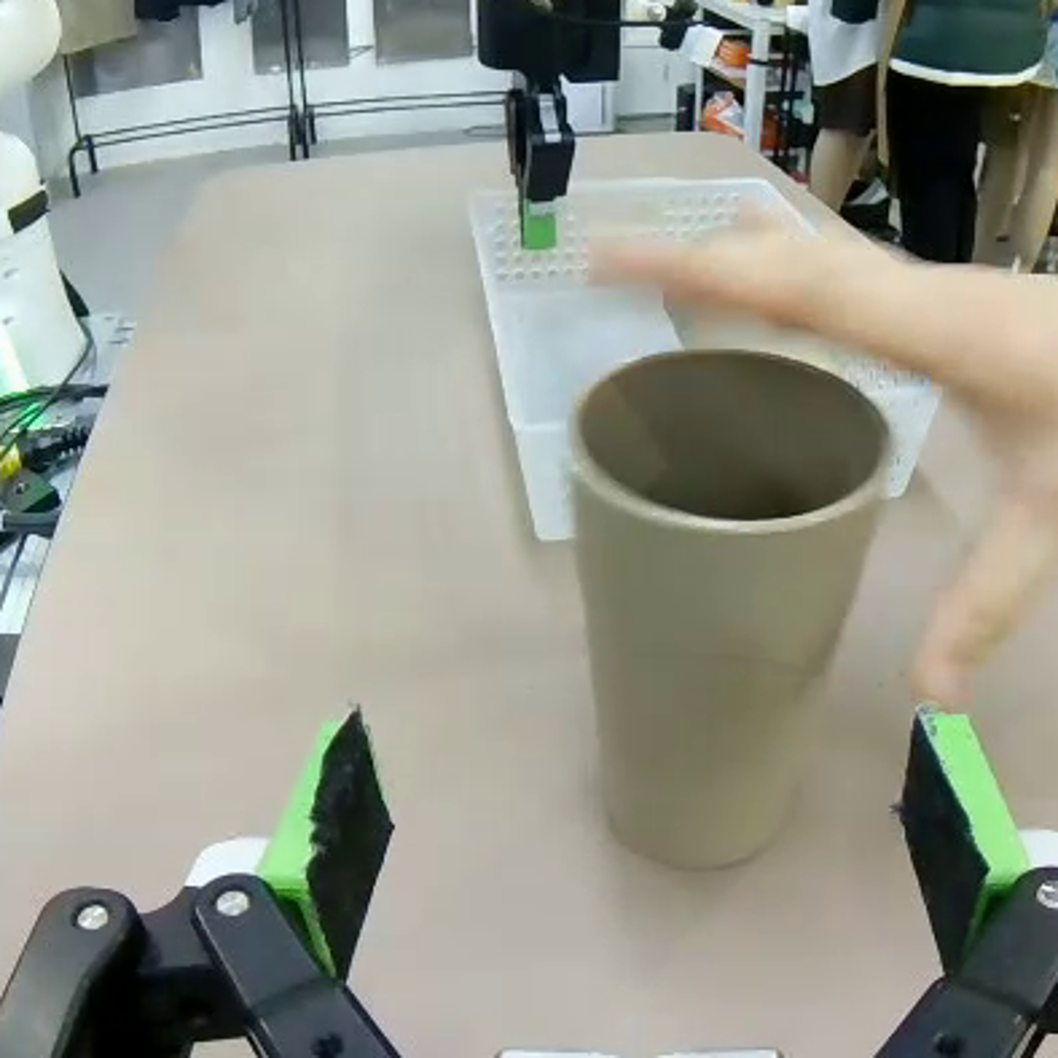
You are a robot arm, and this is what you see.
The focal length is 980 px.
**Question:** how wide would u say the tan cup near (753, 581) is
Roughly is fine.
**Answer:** 7 cm

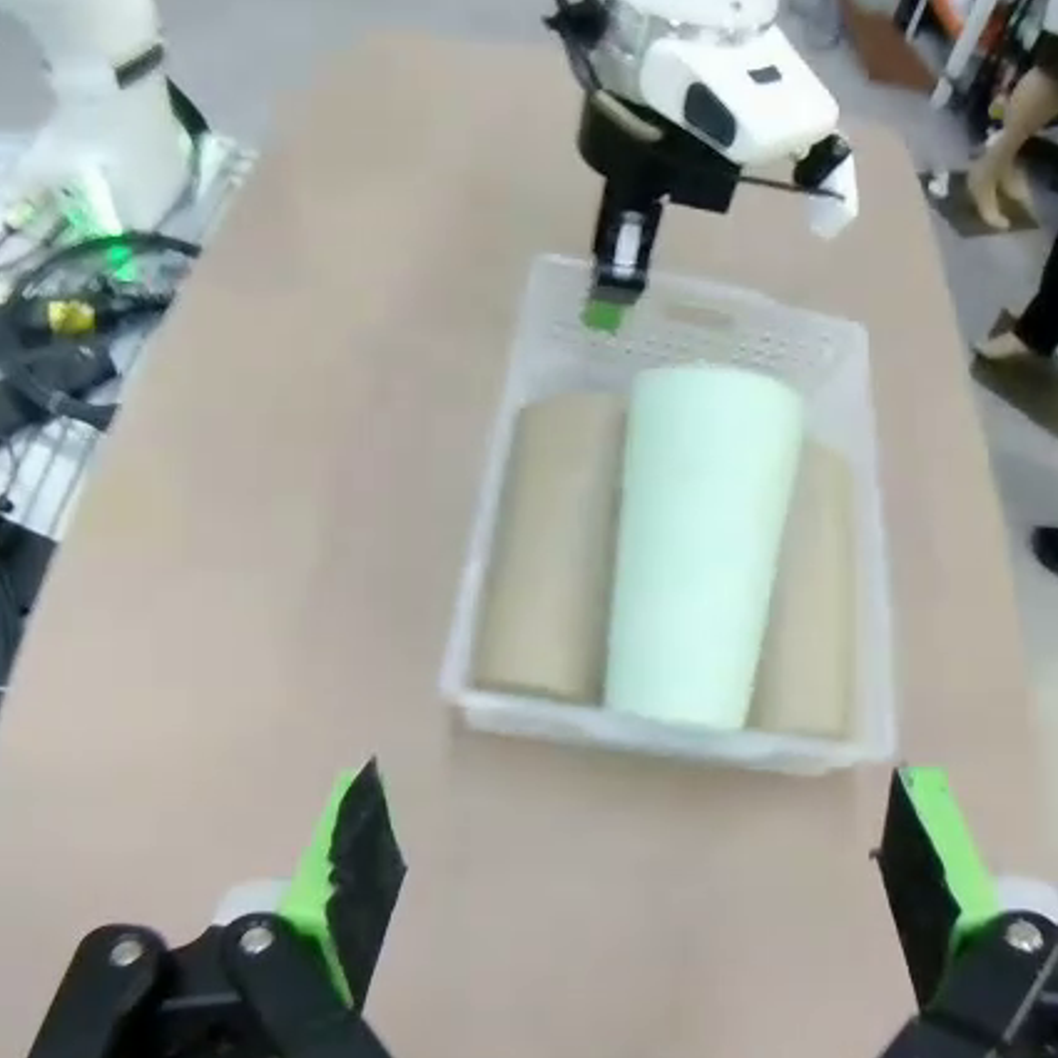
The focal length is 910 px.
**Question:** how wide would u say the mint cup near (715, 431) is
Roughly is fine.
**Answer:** 7 cm

